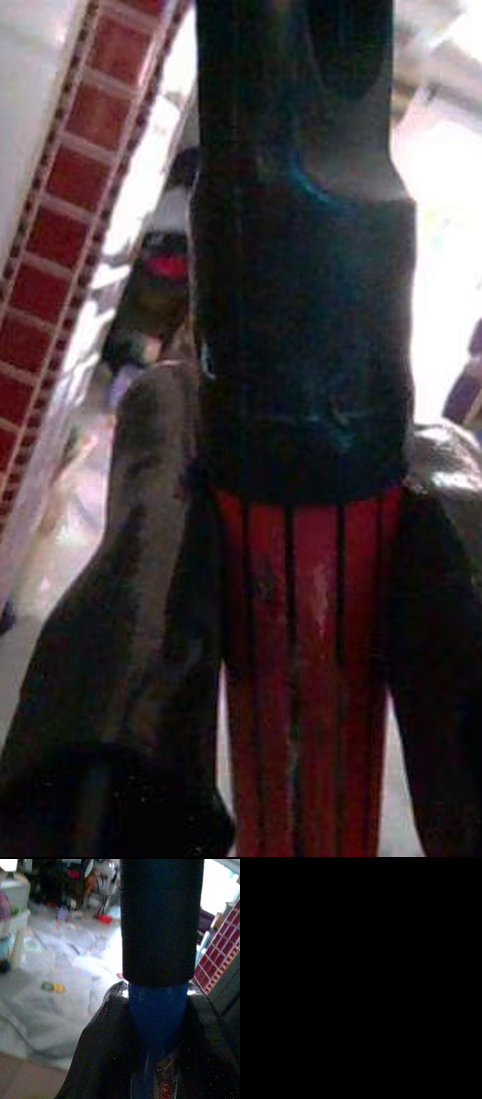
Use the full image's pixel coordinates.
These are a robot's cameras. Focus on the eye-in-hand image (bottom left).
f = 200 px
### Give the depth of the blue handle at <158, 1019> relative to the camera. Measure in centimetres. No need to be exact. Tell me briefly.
The blue handle at <158, 1019> appears at a camera distance of 6 centimetres.

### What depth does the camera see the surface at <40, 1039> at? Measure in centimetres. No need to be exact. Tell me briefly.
Relative to the camera, the surface at <40, 1039> sits at a depth of 97 centimetres.

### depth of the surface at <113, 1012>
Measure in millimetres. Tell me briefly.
Measured from the camera, the surface at <113, 1012> is 64 millimetres away.

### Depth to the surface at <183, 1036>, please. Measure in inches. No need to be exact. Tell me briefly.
Seen from the camera, the surface at <183, 1036> lies at a depth of 3 inches.

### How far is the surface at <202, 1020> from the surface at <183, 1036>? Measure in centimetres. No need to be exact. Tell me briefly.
Measured point to point, the surface at <202, 1020> and the surface at <183, 1036> are 1 centimetre apart.

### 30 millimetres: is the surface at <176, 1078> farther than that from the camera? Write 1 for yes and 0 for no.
1

